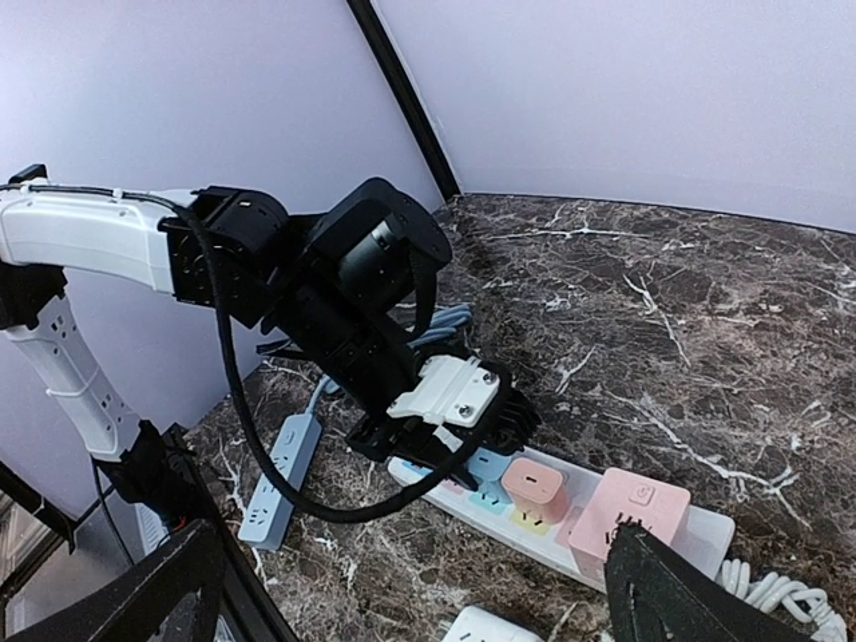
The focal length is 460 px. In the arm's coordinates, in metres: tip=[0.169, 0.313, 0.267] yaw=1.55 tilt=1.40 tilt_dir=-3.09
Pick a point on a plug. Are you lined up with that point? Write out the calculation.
Plug: at (629, 498)
Going straight down, the gripper lands: below the image
Error right in the image ≈ 0.064 m
Error up in the image ≈ 0.084 m
Image right, in the arm's axes = (cos(yaw), sin(yaw)) = (cos(1.55), sin(1.55)) = (0.021, 1.000)
Image up, in the arm's axes = (-sin(yaw), cos(yaw)) = (-1.000, 0.021)
Move = error right · image right + error up · image up = 0.064 · (0.021, 1.000) + 0.084 · (-1.000, 0.021) = (-0.083, 0.066) m
New position = tip + move = (0.169, 0.313) + (-0.083, 0.066) = (0.086, 0.379) m
Length of the move = √((-0.083)² + 0.066²) = 0.106 m
Lined up (within 0.02 m)? 0.106 ≥ 0.02, so no
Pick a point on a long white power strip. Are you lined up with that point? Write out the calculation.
Long white power strip: at (702, 542)
Going straight down, the gripper lands: below the image
Error right in the image ≈ 0.109 m
Error up in the image ≈ 0.062 m
Image right, in the arm's axes = (cos(yaw), sin(yaw)) = (cos(1.55), sin(1.55)) = (0.021, 1.000)
Image up, in the arm's axes = (-sin(yaw), cos(yaw)) = (-1.000, 0.021)
Move = error right · image right + error up · image up = 0.109 · (0.021, 1.000) + 0.062 · (-1.000, 0.021) = (-0.060, 0.110) m
New position = tip + move = (0.169, 0.313) + (-0.060, 0.110) = (0.109, 0.423) m
Length of the move = √((-0.060)² + 0.110²) = 0.125 m
Lined up (within 0.02 m)? 0.125 ≥ 0.02, so no
